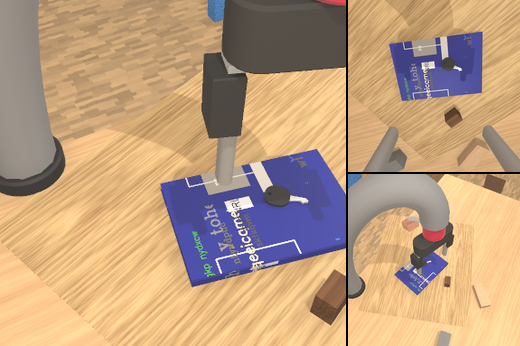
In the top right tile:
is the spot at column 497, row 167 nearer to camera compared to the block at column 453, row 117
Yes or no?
no
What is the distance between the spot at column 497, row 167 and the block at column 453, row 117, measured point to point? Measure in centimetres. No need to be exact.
25 centimetres
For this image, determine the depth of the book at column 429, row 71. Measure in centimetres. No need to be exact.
23 centimetres
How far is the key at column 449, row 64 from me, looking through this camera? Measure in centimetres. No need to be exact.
22 centimetres
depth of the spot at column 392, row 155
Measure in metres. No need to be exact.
0.30 metres
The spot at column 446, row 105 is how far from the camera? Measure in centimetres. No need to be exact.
27 centimetres
